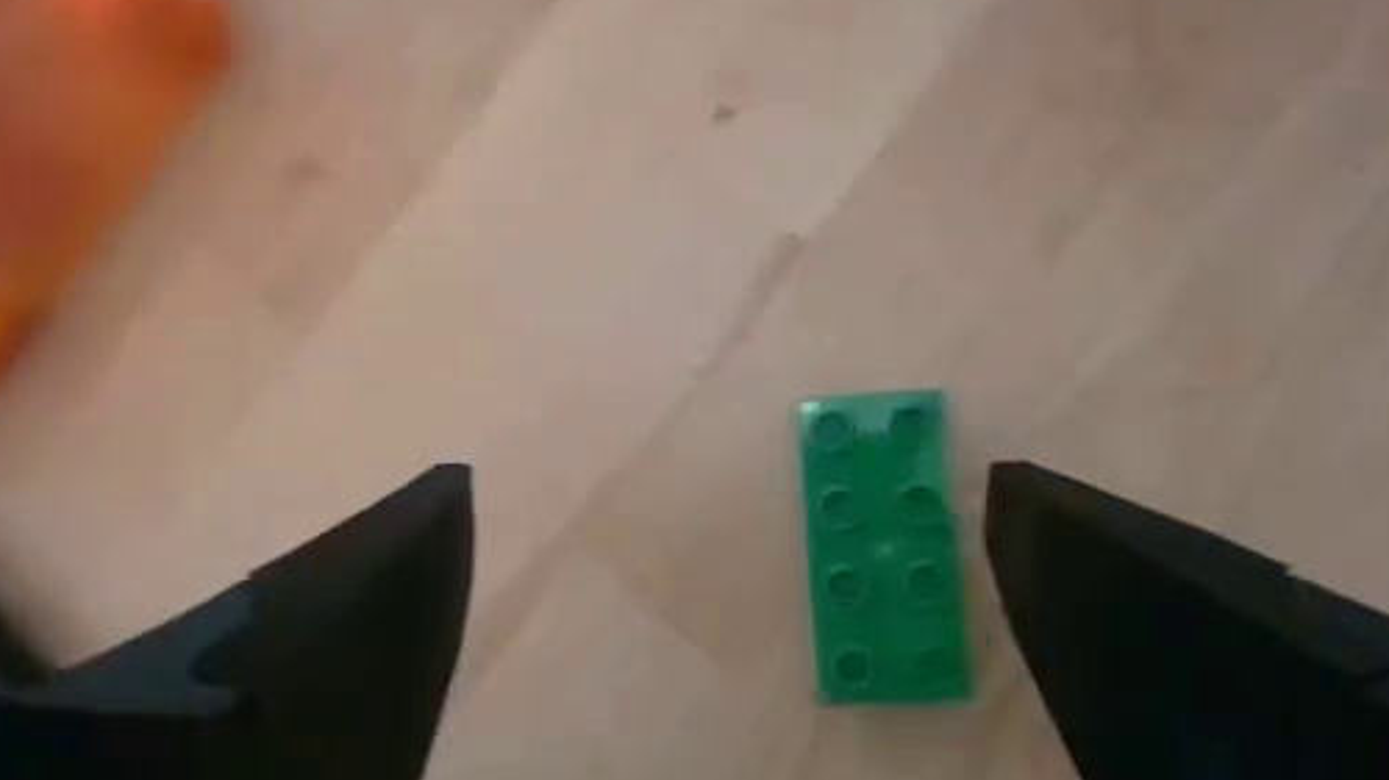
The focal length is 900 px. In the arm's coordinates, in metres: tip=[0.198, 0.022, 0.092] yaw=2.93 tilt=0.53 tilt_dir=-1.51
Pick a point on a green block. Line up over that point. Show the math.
Green block: pixel (882, 545)
Where the gripper would land: (751, 506)
Gap right in the image ≈ 0.027 m
Gap up in the image ≈ -0.007 m
Image right, in the arm's axes = (cos(yaw), sin(yaw)) = (cos(2.93), sin(2.93)) = (-0.978, 0.210)
Image up, in the arm's axes = (-sin(yaw), cos(yaw)) = (-0.210, -0.978)
Move = gap right · image right + gap up · image up = 0.027 · (-0.978, 0.210) + (-0.007) · (-0.210, -0.978) = (-0.025, 0.013) m
Goal = tip + move = (0.198, 0.022) + (-0.025, 0.013) = (0.173, 0.035) m
Length of the move = √((-0.025)² + 0.013²) = 0.028 m
Lined up before the move (within 0.02 m)? 0.028 ≥ 0.02, so no
